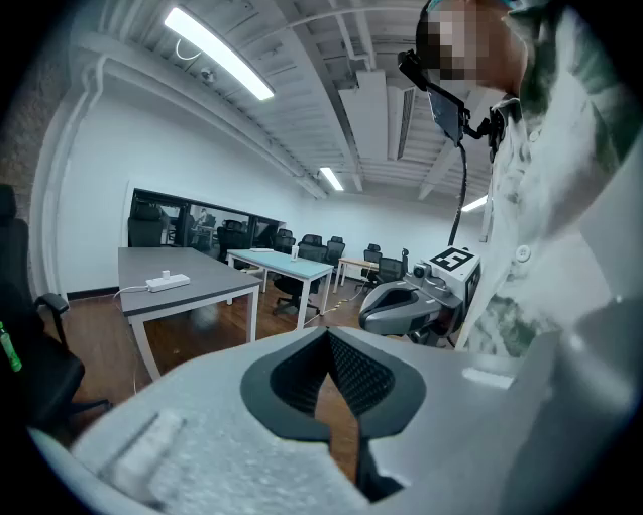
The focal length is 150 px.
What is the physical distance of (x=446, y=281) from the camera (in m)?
0.17

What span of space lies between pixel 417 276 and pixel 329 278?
1.80 metres

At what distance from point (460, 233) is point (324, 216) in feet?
12.59

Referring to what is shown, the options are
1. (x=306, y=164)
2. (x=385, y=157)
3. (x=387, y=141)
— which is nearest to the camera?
(x=387, y=141)

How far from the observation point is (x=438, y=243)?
3356mm

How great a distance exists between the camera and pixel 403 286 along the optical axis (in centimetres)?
21.3

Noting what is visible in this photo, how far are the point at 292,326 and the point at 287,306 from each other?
384mm

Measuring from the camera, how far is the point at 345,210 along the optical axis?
13.833 ft

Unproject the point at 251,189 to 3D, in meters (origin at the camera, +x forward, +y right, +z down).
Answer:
(2.784, -1.417, -1.382)

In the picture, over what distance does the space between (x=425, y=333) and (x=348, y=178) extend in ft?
14.35

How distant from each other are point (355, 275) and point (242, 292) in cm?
355.0

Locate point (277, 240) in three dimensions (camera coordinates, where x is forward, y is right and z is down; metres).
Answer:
(3.070, -0.919, -0.344)

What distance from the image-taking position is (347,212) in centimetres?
419.6

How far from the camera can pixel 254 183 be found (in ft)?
9.21

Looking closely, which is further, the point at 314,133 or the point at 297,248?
the point at 314,133

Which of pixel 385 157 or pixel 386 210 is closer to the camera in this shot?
pixel 385 157

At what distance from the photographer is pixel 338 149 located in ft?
8.56

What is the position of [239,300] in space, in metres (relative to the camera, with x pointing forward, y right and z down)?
(2.025, -1.188, 0.627)

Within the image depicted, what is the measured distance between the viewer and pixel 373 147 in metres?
1.91

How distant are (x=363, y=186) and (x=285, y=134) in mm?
2564

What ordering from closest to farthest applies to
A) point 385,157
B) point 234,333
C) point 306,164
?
point 234,333
point 385,157
point 306,164

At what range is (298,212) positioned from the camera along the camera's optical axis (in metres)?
4.57
